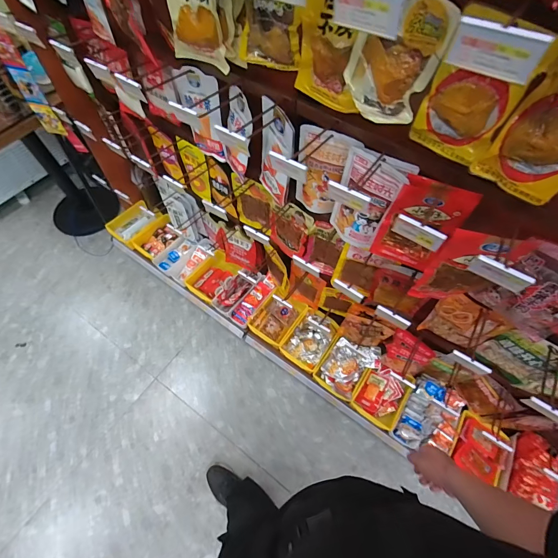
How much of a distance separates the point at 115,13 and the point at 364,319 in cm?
109.6

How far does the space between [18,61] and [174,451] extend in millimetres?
1517

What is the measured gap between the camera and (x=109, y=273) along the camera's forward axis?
1808 millimetres

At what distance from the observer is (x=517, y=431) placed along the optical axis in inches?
48.38

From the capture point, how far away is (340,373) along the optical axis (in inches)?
49.59

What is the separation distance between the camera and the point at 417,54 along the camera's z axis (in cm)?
50.1

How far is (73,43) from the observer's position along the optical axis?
974 mm

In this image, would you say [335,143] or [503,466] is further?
[503,466]

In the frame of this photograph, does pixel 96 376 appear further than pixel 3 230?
No

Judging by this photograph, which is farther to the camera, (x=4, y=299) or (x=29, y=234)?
(x=29, y=234)

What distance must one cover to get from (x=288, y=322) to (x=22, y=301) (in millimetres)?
1481

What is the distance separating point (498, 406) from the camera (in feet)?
3.514

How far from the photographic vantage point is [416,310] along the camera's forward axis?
40.05 inches

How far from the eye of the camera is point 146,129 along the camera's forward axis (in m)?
1.149

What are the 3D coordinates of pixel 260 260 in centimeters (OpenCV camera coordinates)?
(-8.7, -8.7, 143.5)

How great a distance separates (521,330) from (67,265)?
214.7 centimetres

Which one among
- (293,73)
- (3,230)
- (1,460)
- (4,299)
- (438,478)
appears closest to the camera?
(438,478)

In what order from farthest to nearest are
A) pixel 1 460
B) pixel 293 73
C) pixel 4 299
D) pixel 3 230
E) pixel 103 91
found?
pixel 3 230 > pixel 4 299 > pixel 1 460 > pixel 103 91 > pixel 293 73

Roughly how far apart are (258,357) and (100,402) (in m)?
0.745

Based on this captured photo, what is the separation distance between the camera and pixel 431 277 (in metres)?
0.723

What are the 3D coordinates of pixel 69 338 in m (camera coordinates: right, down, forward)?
(-1.067, 0.305, 1.586)

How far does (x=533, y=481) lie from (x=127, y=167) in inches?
80.72

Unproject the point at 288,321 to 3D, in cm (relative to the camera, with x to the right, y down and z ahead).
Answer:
(4.4, 19.9, 146.2)
